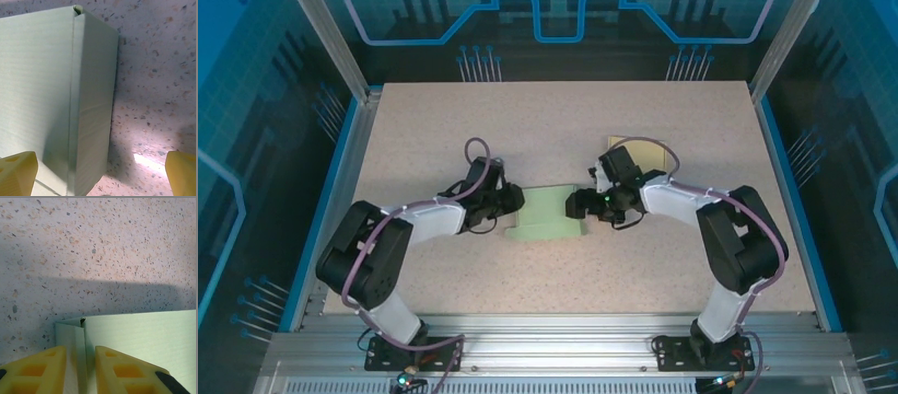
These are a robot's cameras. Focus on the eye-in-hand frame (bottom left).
**Question:** How far in front of the end effector tip, along its axis, is the paper box at pixel [143, 341]? Tell me briefly.
**Answer:** Looks like 0.020 m.

**Question:** If the gripper were to line up with the paper box at pixel [143, 341], would it shift left or right? Answer in a sentence.
**Answer:** For the paper box at pixel [143, 341], it's right.

